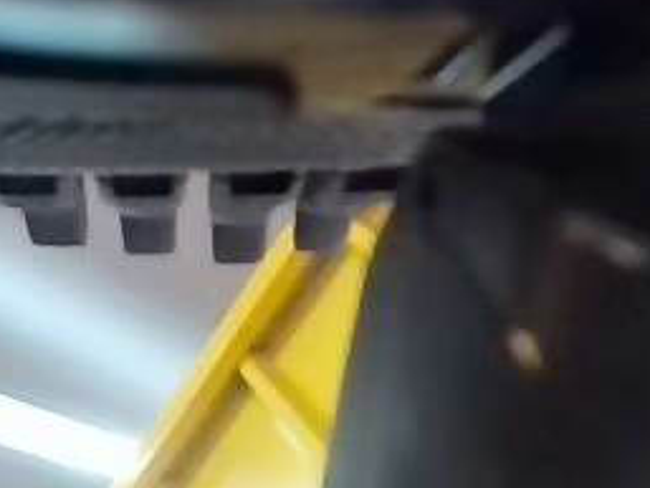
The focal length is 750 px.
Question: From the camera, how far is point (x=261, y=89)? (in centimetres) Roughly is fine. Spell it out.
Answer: six centimetres

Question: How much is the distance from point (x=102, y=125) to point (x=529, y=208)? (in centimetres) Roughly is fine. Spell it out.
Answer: three centimetres

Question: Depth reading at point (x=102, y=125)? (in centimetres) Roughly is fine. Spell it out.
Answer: six centimetres

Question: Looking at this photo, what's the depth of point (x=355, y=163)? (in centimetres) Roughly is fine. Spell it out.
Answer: eight centimetres

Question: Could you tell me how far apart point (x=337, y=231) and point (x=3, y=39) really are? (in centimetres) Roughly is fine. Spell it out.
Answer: six centimetres

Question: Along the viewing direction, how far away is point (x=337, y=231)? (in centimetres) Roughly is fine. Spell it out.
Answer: ten centimetres

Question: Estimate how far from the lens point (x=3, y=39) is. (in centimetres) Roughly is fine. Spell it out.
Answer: five centimetres

